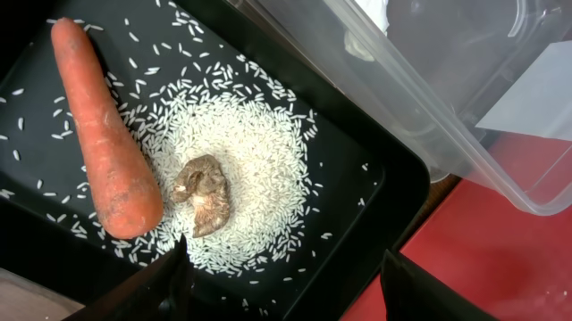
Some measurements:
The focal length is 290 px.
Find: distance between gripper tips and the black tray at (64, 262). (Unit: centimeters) 15.7 cm.
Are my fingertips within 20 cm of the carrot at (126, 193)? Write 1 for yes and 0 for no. 1
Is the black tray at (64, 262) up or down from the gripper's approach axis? Down.
